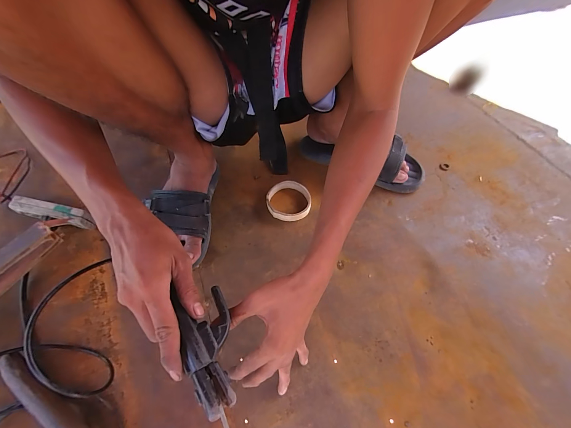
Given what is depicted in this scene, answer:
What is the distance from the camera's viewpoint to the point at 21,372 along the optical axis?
346mm

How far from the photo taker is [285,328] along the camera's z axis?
0.31m

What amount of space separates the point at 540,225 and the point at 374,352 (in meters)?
0.41

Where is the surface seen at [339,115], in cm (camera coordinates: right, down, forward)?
(10.1, -18.5, 50.8)

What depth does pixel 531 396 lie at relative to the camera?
36.6cm

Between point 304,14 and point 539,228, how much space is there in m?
0.56

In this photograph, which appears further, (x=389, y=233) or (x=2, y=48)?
(x=389, y=233)

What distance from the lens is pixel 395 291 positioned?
0.44 meters

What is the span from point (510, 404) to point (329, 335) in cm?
25.0

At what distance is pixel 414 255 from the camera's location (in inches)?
18.84

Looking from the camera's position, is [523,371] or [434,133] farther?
[434,133]

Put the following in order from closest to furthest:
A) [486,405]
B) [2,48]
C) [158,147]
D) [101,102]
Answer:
1. [2,48]
2. [101,102]
3. [486,405]
4. [158,147]

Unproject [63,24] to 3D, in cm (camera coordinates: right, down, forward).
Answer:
(-14.3, -12.2, 17.5)

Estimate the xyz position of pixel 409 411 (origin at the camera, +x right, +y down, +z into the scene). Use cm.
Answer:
(16.5, 26.4, 36.3)

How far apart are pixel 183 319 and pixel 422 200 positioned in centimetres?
48.7

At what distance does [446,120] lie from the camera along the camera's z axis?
680 millimetres

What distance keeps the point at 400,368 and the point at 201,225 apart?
0.38 metres

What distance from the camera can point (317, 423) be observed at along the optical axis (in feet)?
1.16

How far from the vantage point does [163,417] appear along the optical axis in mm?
356

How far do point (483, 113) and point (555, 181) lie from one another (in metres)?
0.23

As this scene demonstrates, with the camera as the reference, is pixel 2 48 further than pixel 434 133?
No

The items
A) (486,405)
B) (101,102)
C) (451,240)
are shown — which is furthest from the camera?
(451,240)

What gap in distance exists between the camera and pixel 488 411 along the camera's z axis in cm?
36.0
